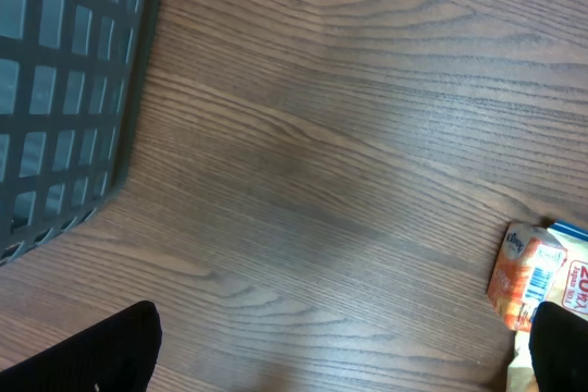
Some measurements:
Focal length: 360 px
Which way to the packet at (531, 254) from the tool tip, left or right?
right
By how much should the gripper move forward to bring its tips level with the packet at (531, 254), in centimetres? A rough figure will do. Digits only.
15
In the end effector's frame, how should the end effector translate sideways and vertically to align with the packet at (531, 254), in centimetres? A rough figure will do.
14 right / 8 down
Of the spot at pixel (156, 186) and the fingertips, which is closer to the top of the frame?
the spot at pixel (156, 186)
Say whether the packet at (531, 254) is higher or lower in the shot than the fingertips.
higher
